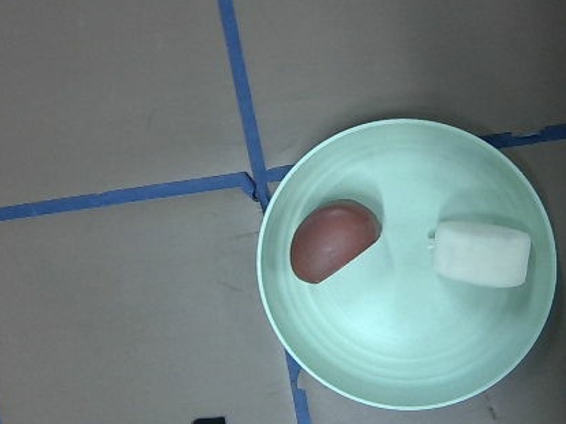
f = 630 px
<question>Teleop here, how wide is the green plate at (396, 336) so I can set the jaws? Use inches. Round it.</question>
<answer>Somewhere near 8 inches.</answer>
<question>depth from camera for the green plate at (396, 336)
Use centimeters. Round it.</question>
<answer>The green plate at (396, 336) sits about 45 centimeters away.</answer>
